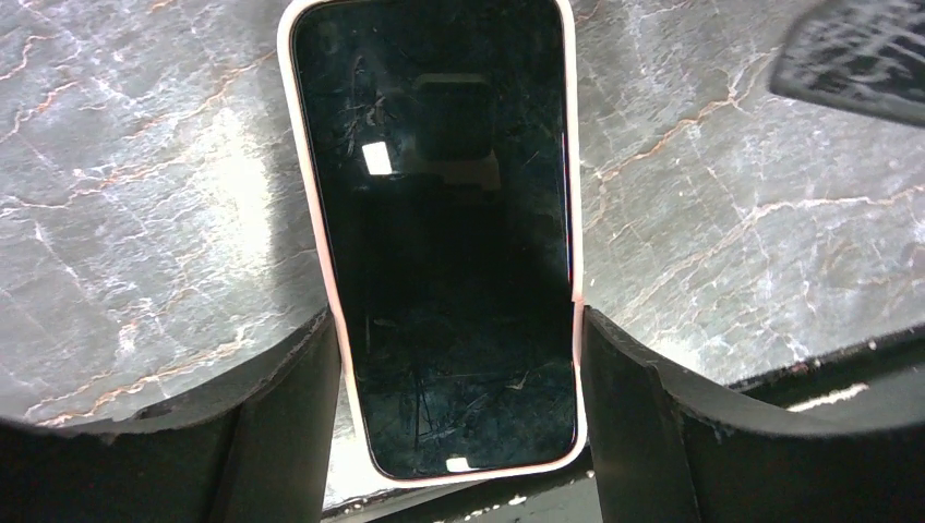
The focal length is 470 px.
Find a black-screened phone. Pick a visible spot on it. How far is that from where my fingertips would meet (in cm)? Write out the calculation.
Where the fingertips would meet: at (464, 321), depth ~ 14.9 cm
Black-screened phone: at (436, 229), depth ~ 13.4 cm
Forward = object depth - fingertip depth = 13.4 - 14.9 = -1.5 cm
Right of the fingertips ~ -0.8 cm
Down from the fingertips ~ -2.8 cm
Straight-line distance = sqrt(forward**2 + right**2 + down**2) = sqrt((-1.5)**2 + (-0.8)**2 + (-2.8)**2) = 3.3 cm
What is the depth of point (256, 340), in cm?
14.9
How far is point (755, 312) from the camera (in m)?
0.189
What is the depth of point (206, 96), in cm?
12.5
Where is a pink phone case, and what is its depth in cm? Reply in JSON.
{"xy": [326, 257], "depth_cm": 13.3}
